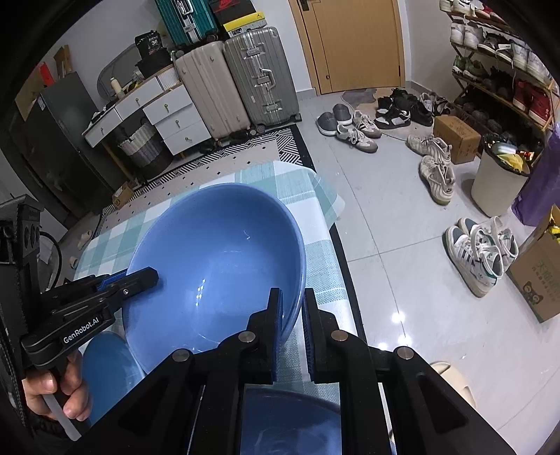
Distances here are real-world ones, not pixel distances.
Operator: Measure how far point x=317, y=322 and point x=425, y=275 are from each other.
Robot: I'd say 767 mm.
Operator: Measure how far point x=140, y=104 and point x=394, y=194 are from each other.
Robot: I'd say 1816 mm.
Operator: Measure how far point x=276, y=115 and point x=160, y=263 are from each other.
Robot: I'd say 1539 mm.
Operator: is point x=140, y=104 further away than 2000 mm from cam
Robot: No
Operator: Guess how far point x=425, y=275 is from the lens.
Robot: Estimated at 674 mm.
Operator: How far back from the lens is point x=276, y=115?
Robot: 1402 mm or so.
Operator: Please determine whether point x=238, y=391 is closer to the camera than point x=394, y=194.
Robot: Yes
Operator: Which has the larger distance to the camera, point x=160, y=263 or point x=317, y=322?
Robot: Looks like point x=160, y=263.
